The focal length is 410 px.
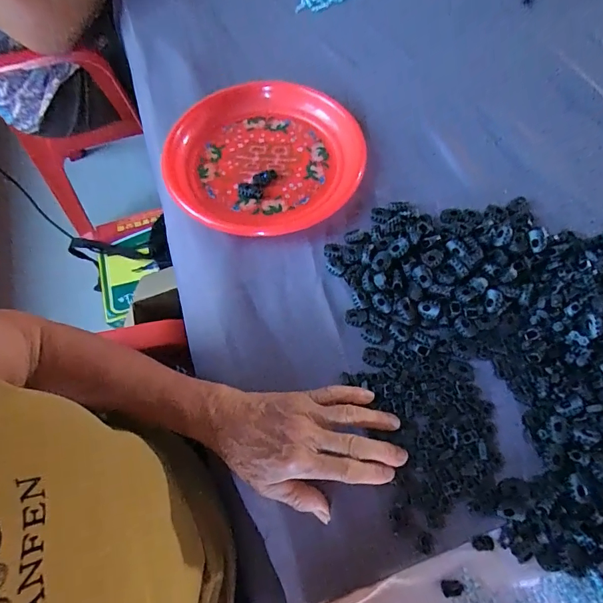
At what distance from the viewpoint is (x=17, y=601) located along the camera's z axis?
0.176 m

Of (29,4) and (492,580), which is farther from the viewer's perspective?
(29,4)

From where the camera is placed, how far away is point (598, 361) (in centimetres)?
34.0

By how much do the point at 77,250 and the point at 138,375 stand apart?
2.705ft

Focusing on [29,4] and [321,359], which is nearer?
[321,359]

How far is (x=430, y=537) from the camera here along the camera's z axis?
0.319m

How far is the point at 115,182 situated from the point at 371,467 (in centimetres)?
147.7

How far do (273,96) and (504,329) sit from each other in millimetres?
391

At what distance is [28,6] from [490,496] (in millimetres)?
972

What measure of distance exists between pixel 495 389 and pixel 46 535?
1.112 ft

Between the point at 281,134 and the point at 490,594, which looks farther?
the point at 281,134

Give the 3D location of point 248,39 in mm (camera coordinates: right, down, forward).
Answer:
(-124, -615, 957)

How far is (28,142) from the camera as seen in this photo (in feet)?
3.231

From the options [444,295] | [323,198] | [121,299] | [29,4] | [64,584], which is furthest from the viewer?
[121,299]

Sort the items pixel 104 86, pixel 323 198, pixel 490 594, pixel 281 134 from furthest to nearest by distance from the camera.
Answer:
1. pixel 104 86
2. pixel 281 134
3. pixel 323 198
4. pixel 490 594

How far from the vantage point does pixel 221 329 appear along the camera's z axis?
421 mm

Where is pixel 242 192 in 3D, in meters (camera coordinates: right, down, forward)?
(-0.068, -0.126, 0.471)

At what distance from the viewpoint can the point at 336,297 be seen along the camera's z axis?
0.412 m

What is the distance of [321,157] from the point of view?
491 millimetres

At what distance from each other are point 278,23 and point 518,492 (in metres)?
0.987

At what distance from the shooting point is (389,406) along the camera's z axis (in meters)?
0.360

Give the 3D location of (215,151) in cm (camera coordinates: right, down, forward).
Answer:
(-10.8, -18.8, 51.0)

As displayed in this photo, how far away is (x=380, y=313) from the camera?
1.297 ft
